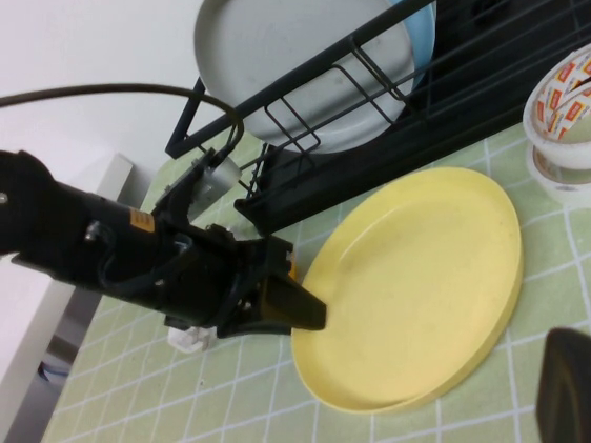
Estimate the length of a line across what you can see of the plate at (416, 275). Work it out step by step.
True span: about 18.7 cm
Edge pixels: (311, 391), (507, 196)
Span in pixels = sqrt((507 - 311)^2 + (391 - 196)^2) = 276 px
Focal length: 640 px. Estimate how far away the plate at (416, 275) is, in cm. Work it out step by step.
Depth = focal length * true span / span in pixels = 640 * 18.7 / 276 = 43.4 cm
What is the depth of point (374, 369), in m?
0.43
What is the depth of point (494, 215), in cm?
43.5
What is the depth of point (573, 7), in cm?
47.1
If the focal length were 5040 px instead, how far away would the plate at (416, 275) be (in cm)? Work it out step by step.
Depth = focal length * true span / span in pixels = 5040 * 18.7 / 276 = 341.5 cm
